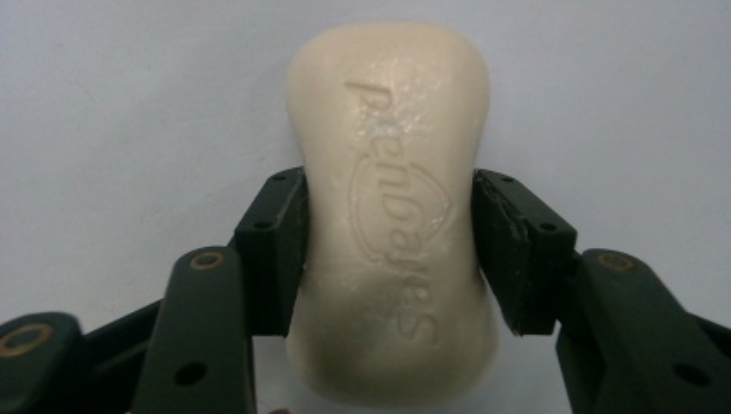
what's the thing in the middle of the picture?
a cream bar of soap

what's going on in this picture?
a black two-fingered gripper is holding a cream bar of soap with raised lettering over a plain pale surface.

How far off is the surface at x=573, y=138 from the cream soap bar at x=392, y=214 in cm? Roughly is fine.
7cm

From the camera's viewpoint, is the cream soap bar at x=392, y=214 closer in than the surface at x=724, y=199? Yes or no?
yes

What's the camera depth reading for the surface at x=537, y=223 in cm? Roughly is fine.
7cm

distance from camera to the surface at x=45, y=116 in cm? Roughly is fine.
11cm

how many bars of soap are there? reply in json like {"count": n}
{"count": 1}

